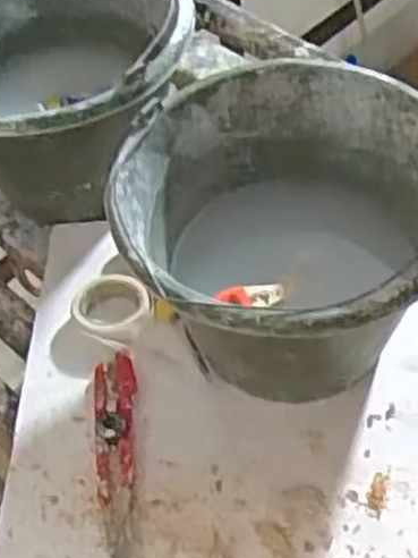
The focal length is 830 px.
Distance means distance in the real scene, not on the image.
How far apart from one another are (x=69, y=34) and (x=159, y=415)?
0.38m

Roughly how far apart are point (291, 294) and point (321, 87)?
15.9 cm

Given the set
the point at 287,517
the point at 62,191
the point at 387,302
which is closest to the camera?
the point at 387,302

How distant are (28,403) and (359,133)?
0.33 meters

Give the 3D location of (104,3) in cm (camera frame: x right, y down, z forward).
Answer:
(-9.6, -25.2, 79.3)

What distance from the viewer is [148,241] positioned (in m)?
0.61

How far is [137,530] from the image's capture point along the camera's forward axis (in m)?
0.58

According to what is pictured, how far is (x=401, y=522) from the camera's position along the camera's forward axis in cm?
57.9

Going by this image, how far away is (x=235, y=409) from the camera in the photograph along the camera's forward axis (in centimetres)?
64.8

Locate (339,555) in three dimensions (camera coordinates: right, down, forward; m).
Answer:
(0.091, 0.193, 0.568)

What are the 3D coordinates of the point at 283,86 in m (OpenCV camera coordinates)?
(0.057, -0.145, 0.645)

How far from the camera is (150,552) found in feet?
1.89

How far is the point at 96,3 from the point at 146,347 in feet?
1.09

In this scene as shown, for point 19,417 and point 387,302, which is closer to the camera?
point 387,302

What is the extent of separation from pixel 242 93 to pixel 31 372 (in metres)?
0.28

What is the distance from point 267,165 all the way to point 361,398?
0.20 m

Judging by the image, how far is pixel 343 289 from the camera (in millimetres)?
632

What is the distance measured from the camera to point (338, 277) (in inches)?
25.19

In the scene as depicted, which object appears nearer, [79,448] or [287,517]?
[287,517]

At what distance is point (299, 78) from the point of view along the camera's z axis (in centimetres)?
64.6

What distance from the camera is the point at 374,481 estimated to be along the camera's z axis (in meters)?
0.60

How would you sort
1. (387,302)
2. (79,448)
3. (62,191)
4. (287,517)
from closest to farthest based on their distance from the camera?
1. (387,302)
2. (287,517)
3. (79,448)
4. (62,191)

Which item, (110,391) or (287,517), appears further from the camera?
(110,391)
